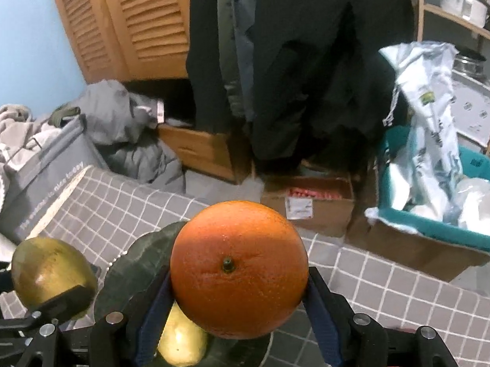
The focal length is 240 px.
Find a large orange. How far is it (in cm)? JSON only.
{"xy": [238, 265], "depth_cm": 8.8}
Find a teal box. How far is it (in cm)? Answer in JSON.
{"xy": [438, 231], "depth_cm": 33.6}
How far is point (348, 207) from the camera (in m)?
0.62
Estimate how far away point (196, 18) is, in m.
0.41
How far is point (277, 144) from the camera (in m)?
0.50
